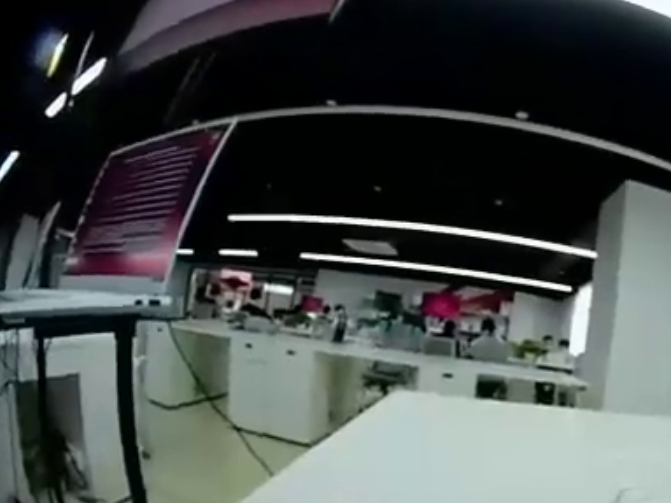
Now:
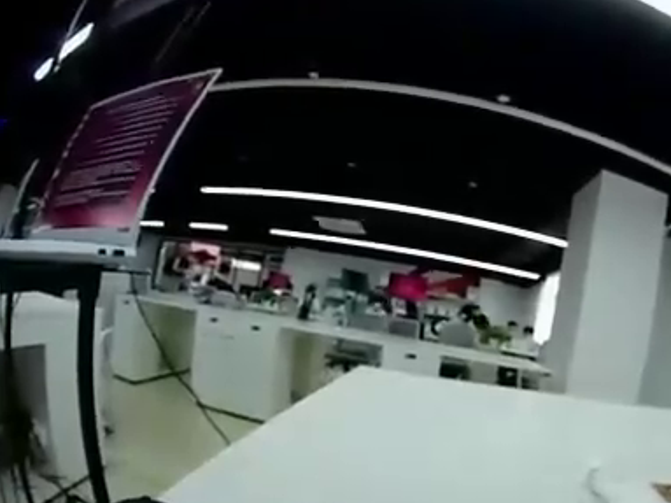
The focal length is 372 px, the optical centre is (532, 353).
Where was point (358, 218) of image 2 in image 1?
[388, 239]
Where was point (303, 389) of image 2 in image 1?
[341, 410]
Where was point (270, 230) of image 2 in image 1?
[301, 254]
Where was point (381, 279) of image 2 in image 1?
[414, 298]
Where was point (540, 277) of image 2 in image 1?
[573, 290]
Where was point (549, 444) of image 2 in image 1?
[580, 463]
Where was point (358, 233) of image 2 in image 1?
[389, 254]
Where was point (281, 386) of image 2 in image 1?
[317, 408]
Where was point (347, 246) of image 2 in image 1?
[379, 267]
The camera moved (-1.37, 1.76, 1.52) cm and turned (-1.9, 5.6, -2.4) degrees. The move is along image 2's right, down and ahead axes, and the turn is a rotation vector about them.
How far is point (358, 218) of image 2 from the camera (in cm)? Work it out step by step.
In image 1: (388, 239)
Lens distortion: too large to triangulate
Depth by eye ≈ 464.1 cm
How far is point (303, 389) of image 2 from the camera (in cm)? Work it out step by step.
In image 1: (341, 410)
Lens distortion: too large to triangulate
Depth by eye ≈ 276.9 cm
